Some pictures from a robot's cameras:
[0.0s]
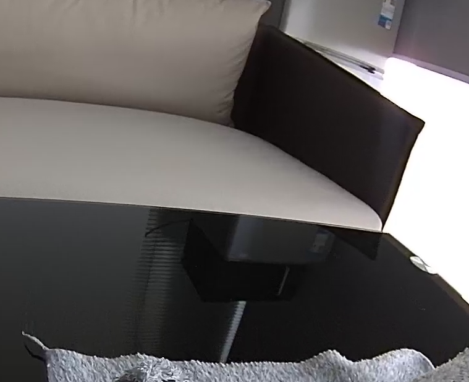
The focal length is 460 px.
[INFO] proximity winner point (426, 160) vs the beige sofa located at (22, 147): The beige sofa located at (22, 147)
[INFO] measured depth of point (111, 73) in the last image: 42.1 in
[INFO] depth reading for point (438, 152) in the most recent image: 55.8 in
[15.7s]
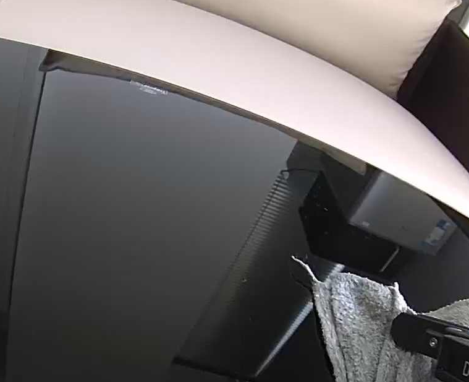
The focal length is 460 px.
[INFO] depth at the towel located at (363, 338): 9.6 in
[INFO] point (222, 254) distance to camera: 10.5 in
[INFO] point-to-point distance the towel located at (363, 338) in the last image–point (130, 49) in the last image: 19.8 in
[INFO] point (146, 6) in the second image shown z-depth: 33.5 in
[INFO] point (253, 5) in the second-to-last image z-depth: 47.8 in
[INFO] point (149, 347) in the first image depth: 10.4 in
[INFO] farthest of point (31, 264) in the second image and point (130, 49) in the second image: Point (130, 49) in the second image
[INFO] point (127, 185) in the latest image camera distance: 11.3 in
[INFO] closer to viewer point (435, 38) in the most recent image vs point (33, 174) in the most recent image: Point (33, 174) in the most recent image
